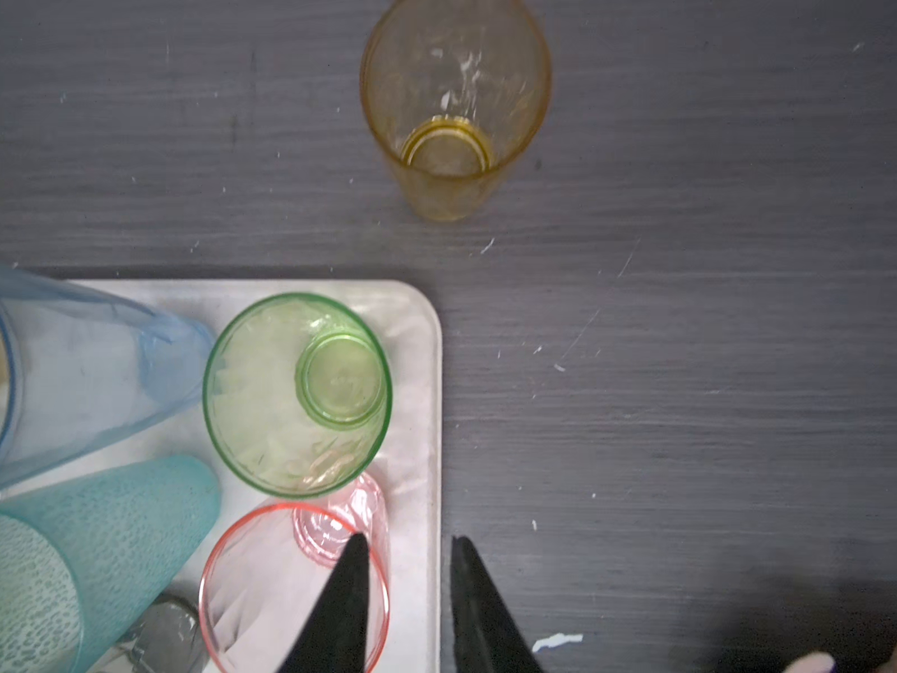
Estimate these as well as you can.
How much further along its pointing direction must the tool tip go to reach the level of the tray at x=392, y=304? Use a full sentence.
The remaining forward travel before the fingers are even with the tray at x=392, y=304 is 17.4 cm.
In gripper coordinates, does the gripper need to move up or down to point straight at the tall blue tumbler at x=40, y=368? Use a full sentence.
For pointing at the tall blue tumbler at x=40, y=368, the required vertical shift in the gripper's frame is up.
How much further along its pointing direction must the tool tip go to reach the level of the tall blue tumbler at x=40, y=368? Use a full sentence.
The remaining forward travel before the fingers are even with the tall blue tumbler at x=40, y=368 is 4.8 cm.
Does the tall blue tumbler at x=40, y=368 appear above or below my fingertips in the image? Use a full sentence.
The tall blue tumbler at x=40, y=368 appears above the fingertips in the image.
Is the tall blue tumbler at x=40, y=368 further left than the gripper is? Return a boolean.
true
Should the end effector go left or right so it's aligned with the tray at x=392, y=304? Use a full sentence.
Relative to the gripper, the tray at x=392, y=304 is on the left.
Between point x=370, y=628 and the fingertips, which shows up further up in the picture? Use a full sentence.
The fingertips are further up in the picture.
